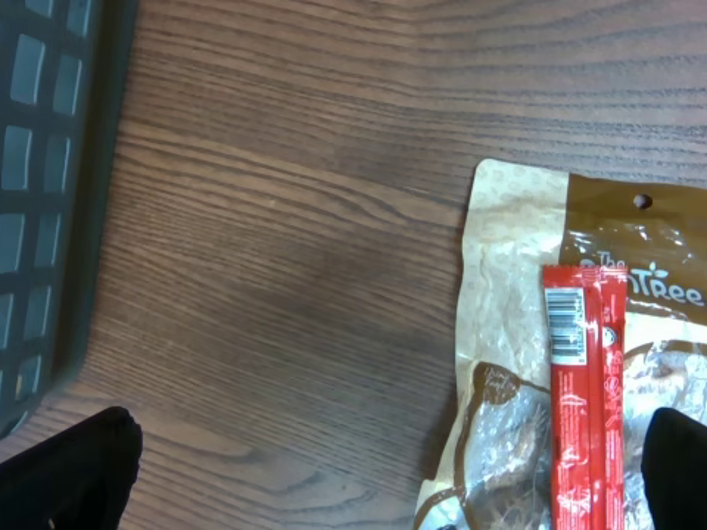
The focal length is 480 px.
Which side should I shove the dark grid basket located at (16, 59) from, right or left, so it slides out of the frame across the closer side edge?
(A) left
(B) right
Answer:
B
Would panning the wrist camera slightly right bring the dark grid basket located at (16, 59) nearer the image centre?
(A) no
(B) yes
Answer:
A
